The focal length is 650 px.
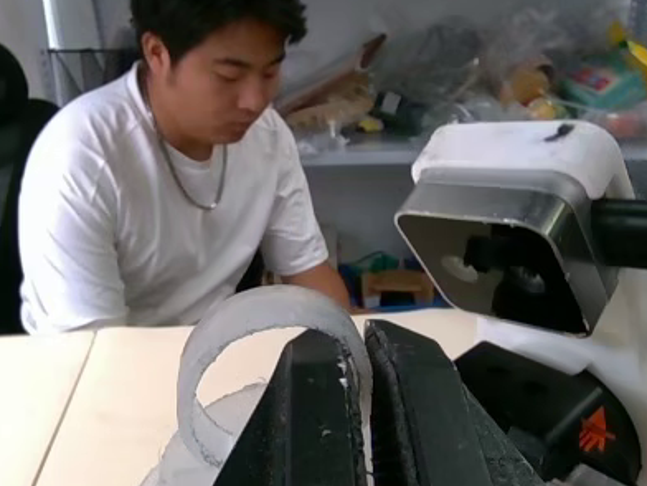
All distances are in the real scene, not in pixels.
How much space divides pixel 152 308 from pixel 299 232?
0.277 m

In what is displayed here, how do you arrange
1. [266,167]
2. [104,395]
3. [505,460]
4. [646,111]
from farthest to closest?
1. [646,111]
2. [266,167]
3. [104,395]
4. [505,460]

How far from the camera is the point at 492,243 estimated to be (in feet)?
0.466

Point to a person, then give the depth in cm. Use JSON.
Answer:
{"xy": [175, 176], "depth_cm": 90.4}

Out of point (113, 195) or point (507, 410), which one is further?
point (113, 195)

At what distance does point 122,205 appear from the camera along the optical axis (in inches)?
33.30

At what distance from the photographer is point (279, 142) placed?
104.7 centimetres

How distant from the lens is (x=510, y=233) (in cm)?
13.5

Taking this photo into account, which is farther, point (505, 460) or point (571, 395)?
point (571, 395)

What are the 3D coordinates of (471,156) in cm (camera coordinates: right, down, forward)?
(3.3, -1.9, 15.0)

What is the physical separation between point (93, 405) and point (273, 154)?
24.05 inches

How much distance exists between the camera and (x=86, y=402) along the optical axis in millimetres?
499

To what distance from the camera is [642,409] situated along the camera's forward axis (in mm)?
159

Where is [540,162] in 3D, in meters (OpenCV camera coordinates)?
(0.045, -0.016, 0.138)

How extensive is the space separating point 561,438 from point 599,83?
5.029ft

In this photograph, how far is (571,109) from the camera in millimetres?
1518

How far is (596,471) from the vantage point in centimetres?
14.5

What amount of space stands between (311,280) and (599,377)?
0.951 meters
